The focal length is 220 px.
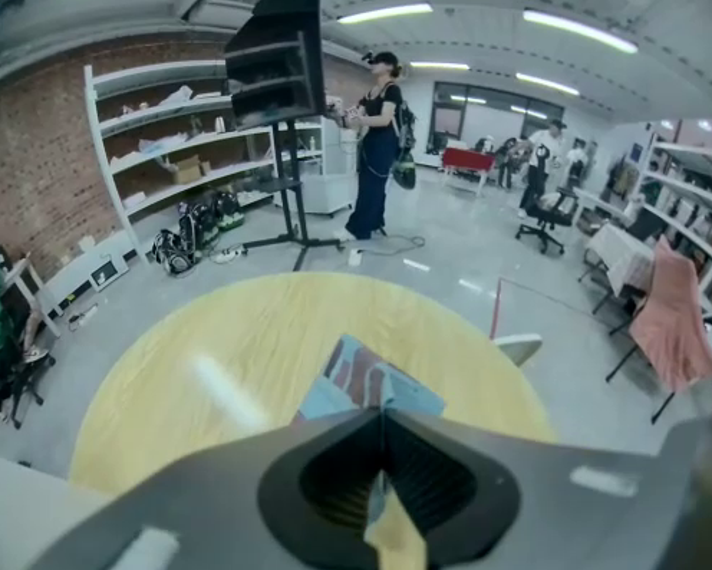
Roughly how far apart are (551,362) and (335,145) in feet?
13.895

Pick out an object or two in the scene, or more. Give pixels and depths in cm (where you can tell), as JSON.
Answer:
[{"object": "wrapper", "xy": [371, 381]}, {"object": "person", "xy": [378, 144], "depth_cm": 151.4}]

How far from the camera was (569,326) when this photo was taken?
1.135 m

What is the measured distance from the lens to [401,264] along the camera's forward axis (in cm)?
169.1

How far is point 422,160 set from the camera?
564.0 cm

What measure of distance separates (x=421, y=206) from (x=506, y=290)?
183.3cm

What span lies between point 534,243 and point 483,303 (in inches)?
66.54

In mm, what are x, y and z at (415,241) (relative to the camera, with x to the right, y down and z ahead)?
(563, -418, 2002)

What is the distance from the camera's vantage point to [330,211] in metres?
2.393

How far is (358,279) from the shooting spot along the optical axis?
358mm

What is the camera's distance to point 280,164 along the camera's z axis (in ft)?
4.864

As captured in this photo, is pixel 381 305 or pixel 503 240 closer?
pixel 381 305

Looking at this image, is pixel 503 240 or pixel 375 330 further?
pixel 503 240

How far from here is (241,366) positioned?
236mm

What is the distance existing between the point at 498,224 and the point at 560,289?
136.7 cm

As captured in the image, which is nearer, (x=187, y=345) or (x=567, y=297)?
(x=187, y=345)

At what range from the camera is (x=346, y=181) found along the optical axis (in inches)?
97.43

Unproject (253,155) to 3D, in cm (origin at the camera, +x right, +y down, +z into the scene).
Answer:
(-154.8, -193.0, 287.5)
